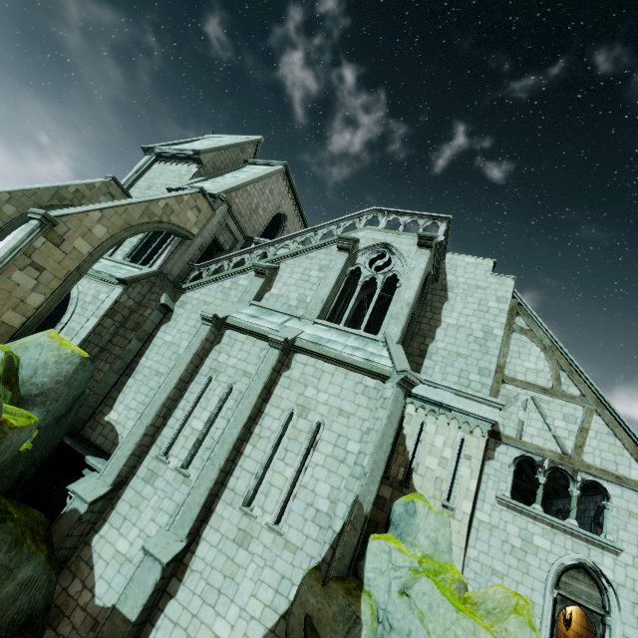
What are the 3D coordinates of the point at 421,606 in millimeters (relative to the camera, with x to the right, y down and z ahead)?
(2058, 5793, 6426)

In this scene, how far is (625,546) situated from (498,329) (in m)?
7.76

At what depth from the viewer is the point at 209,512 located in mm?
9102

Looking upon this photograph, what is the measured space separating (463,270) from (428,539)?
38.4 ft

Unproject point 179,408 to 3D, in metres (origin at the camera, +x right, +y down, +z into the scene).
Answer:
(-4.82, 3.09, 11.05)

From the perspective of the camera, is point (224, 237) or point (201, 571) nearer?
point (201, 571)

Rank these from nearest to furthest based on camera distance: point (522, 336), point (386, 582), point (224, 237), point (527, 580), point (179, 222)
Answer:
point (386, 582)
point (527, 580)
point (522, 336)
point (179, 222)
point (224, 237)

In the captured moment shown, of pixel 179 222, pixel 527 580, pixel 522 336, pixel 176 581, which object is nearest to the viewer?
pixel 176 581

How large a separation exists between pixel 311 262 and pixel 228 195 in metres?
7.35

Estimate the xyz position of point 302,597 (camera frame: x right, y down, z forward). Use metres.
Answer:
(-0.38, 6.36, 7.29)

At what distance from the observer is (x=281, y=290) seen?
14047mm

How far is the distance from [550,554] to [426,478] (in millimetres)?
4192

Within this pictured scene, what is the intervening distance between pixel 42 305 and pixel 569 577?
63.7 feet

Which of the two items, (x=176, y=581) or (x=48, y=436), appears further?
(x=48, y=436)

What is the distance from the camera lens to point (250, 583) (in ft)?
26.2

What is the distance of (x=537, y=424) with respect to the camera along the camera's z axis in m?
12.0

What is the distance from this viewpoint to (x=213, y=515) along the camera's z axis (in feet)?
29.6

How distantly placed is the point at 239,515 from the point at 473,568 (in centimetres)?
781

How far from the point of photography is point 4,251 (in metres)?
10.1

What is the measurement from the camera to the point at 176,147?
2212 cm

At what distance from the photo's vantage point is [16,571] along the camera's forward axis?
23.5 feet

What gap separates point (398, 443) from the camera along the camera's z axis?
1184 centimetres

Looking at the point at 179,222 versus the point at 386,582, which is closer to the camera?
the point at 386,582
